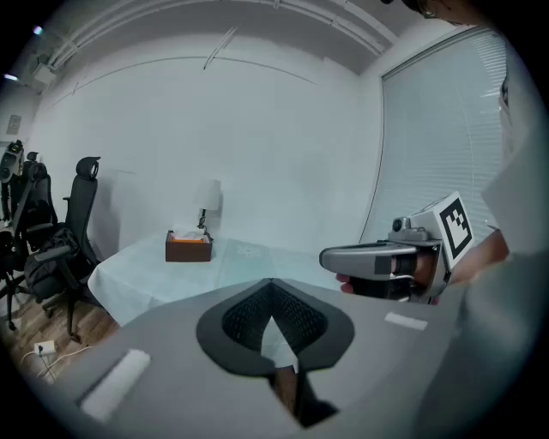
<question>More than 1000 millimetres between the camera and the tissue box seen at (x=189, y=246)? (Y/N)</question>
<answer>N</answer>
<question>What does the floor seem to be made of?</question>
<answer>Wood or wood-look planks</answer>
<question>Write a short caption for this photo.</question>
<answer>Wide-angle gripper view of an office room</answer>
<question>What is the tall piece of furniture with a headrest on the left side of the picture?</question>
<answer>It is a black office chair.</answer>
